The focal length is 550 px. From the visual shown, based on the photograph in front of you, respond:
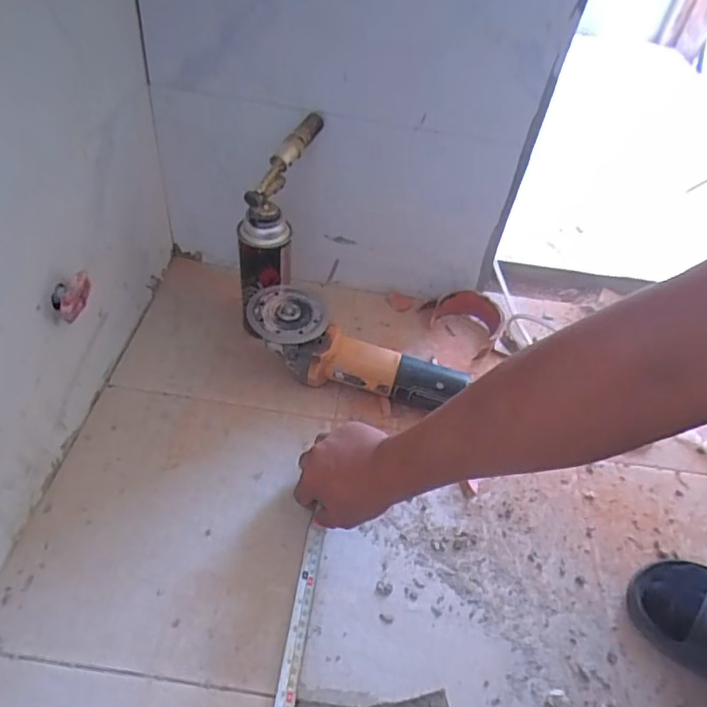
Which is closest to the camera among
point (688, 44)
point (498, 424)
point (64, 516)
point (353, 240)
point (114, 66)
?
point (498, 424)

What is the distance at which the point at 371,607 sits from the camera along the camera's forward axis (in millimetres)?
530

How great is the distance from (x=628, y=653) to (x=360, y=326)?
50.7cm

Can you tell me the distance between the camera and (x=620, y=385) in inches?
13.03

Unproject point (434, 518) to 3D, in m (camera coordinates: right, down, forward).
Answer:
(0.090, 0.182, 0.601)

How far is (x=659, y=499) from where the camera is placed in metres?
0.649

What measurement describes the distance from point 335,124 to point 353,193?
0.106 m

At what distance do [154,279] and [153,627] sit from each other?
0.497 meters

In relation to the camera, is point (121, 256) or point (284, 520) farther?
point (121, 256)

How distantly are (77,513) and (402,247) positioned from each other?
55.1cm

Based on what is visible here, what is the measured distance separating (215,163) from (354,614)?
609mm

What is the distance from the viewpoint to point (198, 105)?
729 mm

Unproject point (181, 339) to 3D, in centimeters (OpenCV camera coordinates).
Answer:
(-24.3, -2.0, 77.0)

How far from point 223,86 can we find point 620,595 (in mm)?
762

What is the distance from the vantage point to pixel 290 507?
1.924ft

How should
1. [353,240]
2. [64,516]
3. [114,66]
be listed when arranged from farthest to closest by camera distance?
[353,240] > [114,66] > [64,516]

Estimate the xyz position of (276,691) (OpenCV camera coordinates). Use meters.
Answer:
(-0.066, 0.293, 0.472)

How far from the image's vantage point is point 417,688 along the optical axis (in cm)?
48.7

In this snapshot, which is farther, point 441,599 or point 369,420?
point 369,420

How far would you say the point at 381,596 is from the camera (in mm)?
538

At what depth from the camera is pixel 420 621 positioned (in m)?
0.526

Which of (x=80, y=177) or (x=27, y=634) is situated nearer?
(x=27, y=634)

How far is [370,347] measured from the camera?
2.283ft
